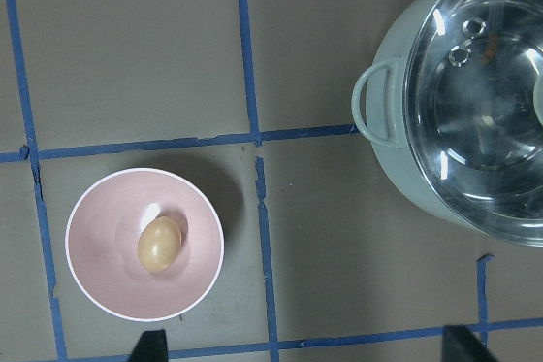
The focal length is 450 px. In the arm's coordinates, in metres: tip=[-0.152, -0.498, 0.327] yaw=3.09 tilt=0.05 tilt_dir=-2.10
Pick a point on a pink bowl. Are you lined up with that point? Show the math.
Pink bowl: at (110, 216)
Spot straight below the gripper: (273, 210)
Offset right in the picture ≈ -0.172 m
Offset up in the picture ≈ -0.001 m
Picture right, in the arm's axes = (cos(yaw), sin(yaw)) = (cos(3.09), sin(3.09)) = (-0.999, 0.052)
Picture up, in the arm's axes = (-sin(yaw), cos(yaw)) = (-0.052, -0.999)
Move = offset right · picture right + offset up · picture up = -0.172 · (-0.999, 0.052) + (-0.001) · (-0.052, -0.999) = (0.172, -0.008) m
Goal = tip + move = (-0.152, -0.498) + (0.172, -0.008) = (0.020, -0.506) m
Distance to move = √(0.172² + (-0.008)²) = 0.172 m
Lined up (within 0.02 m)? 0.172 ≥ 0.02, so no
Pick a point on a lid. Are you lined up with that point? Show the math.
Lid: at (514, 186)
Spot straight below the gripper: (273, 210)
Offset right in the picture ≈ 0.231 m
Offset up in the picture ≈ 0.027 m
Picture right, in the arm's axes = (cos(yaw), sin(yaw)) = (cos(3.09), sin(3.09)) = (-0.999, 0.052)
Picture up, in the arm's axes = (-sin(yaw), cos(yaw)) = (-0.052, -0.999)
Move = offset right · picture right + offset up · picture up = 0.231 · (-0.999, 0.052) + 0.027 · (-0.052, -0.999) = (-0.232, -0.015) m
Goal = tip + move = (-0.152, -0.498) + (-0.232, -0.015) = (-0.384, -0.513) m
Distance to move = √((-0.232)² + (-0.015)²) = 0.232 m
Lined up (within 0.02 m)? 0.232 ≥ 0.02, so no
